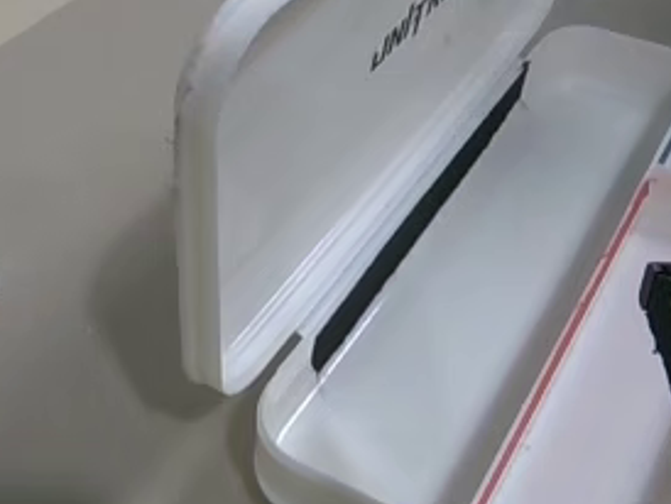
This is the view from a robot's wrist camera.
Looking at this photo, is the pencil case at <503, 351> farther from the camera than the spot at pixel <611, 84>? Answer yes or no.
no
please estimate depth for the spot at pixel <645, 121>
29.6cm from the camera.
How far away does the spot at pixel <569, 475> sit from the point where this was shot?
Approximately 20.5cm.
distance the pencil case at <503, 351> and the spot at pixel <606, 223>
5.5cm
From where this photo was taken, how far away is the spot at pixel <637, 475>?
Somewhere near 20.5cm.
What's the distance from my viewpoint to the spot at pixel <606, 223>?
Depth: 26.1cm.
